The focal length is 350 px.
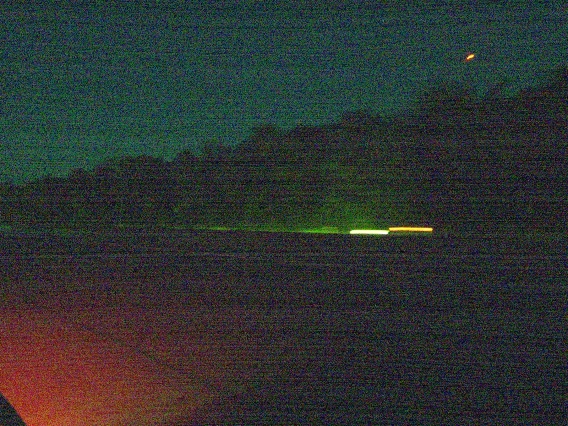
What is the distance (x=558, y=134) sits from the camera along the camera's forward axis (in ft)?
84.3

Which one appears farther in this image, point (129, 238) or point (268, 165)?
point (268, 165)

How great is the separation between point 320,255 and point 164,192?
50944mm

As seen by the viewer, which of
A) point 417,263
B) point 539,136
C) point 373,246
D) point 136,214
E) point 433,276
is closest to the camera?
point 433,276

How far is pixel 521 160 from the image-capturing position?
27986 millimetres

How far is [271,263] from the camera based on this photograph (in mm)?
10492

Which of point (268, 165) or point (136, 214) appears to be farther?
point (136, 214)

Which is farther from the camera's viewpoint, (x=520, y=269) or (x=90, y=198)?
(x=90, y=198)

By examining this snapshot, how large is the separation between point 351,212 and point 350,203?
673 cm

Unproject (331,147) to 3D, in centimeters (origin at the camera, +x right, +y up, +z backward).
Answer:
(482, 661, -3675)

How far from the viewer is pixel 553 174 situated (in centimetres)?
2685

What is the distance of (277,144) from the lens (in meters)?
50.3

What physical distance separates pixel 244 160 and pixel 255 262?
3680 centimetres

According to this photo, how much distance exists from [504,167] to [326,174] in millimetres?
16098

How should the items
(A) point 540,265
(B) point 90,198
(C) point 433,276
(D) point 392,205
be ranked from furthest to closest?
(B) point 90,198, (D) point 392,205, (A) point 540,265, (C) point 433,276

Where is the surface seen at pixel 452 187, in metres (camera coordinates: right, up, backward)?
(14.27, 2.06, -30.89)

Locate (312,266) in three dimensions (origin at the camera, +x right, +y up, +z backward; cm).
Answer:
(78, -144, -988)

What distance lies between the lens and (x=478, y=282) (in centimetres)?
757

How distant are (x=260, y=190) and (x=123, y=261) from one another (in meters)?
33.0

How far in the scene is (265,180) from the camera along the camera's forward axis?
45.3 metres

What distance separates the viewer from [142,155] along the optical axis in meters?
71.3

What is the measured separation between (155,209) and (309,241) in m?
50.2

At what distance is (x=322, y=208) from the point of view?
121 ft
